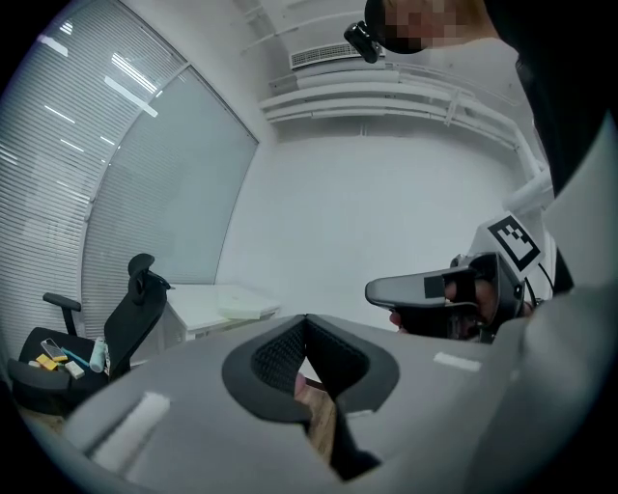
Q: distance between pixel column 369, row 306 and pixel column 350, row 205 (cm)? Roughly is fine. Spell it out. eighty-eight centimetres
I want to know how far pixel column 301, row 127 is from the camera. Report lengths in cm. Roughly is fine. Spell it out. one hundred sixty-six centimetres
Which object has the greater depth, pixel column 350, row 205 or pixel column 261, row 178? pixel column 261, row 178
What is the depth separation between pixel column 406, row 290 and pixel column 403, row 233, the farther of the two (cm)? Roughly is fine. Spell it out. ninety-nine centimetres
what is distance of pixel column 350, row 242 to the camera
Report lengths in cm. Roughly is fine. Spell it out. one hundred twenty-one centimetres
